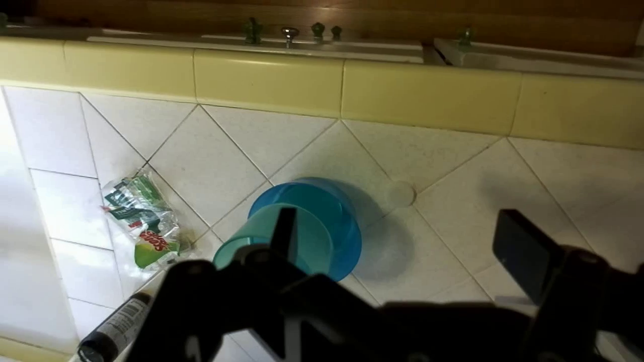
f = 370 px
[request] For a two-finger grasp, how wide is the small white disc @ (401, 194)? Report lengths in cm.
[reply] 2.9 cm.
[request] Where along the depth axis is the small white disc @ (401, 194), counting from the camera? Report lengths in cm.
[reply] 37.7 cm.
